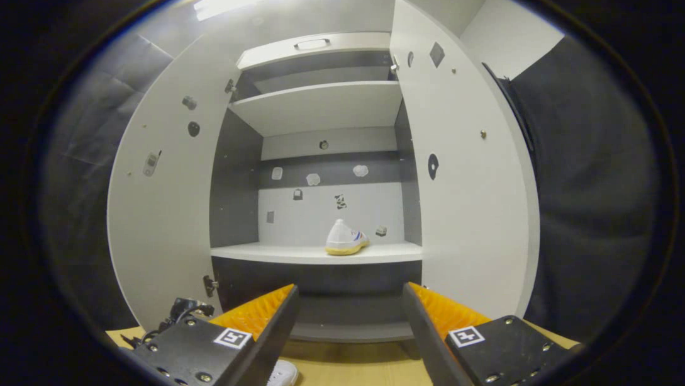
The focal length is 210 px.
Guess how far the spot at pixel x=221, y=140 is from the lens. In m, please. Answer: 0.466
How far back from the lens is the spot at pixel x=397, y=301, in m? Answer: 0.473
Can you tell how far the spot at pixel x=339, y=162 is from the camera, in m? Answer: 0.680
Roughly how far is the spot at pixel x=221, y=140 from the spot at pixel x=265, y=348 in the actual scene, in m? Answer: 0.557
